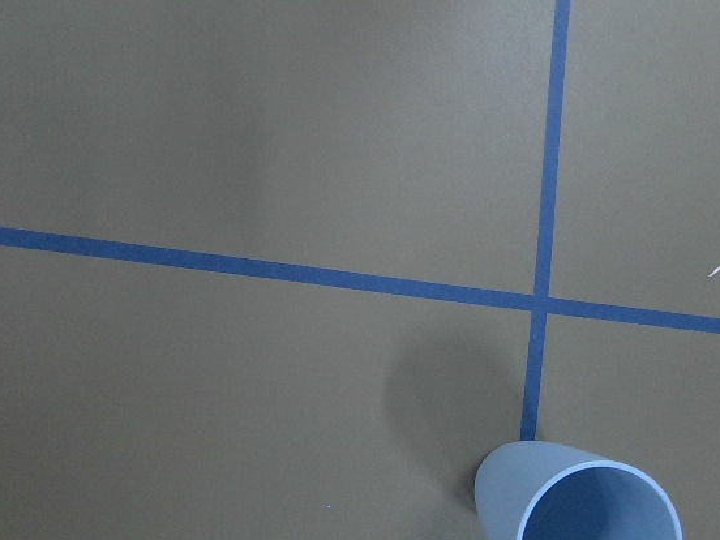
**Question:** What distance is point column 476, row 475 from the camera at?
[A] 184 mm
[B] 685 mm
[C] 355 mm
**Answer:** C

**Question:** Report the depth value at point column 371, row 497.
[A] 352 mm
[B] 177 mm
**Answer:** A

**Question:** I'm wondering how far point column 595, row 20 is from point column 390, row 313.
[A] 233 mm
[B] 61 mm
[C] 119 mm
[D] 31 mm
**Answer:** A

